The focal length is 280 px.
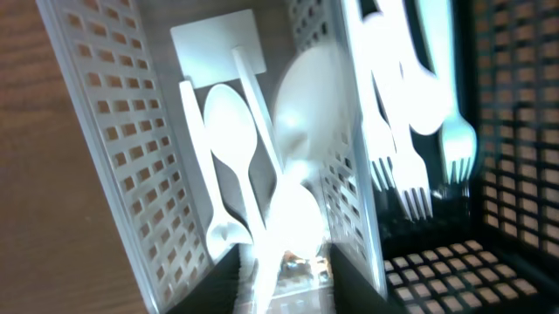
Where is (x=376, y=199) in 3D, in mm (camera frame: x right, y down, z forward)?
(75, 33, 226)

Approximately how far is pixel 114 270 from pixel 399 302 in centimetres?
22.5

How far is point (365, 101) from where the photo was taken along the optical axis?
0.213 m

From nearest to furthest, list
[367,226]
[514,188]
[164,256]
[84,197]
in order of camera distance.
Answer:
[367,226]
[164,256]
[514,188]
[84,197]

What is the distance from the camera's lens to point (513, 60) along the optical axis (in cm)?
17.0

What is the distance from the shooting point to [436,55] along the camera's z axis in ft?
0.669

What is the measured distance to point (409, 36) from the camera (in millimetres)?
202

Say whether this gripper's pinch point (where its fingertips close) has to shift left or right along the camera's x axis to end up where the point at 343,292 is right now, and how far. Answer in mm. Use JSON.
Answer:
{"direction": "right", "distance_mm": 18}

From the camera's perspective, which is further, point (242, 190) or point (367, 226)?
point (242, 190)

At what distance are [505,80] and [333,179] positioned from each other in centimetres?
12.6

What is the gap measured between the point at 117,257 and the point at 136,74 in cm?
15.3

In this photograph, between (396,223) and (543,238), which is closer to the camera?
(543,238)

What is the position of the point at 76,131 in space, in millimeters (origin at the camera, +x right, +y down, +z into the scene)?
(-155, -20, 213)

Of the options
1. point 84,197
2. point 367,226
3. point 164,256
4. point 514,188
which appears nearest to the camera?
point 367,226

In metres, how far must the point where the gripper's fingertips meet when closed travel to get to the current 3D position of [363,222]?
0.065

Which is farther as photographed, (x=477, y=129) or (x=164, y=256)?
(x=477, y=129)

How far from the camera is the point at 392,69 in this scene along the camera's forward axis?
21.0 cm

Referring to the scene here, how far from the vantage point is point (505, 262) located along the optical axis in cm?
19.9

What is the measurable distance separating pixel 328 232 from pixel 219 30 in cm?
17.5

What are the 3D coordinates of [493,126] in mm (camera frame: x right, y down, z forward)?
(148, -21, 196)

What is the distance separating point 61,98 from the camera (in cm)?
20.8

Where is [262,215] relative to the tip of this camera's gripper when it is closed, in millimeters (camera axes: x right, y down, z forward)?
(-15, 13, 133)

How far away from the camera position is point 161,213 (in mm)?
176

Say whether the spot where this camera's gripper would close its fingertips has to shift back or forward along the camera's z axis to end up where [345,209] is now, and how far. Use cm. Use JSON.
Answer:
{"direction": "forward", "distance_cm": 7.7}

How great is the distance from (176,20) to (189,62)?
30 millimetres

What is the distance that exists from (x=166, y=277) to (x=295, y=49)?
174mm

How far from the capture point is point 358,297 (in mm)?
63
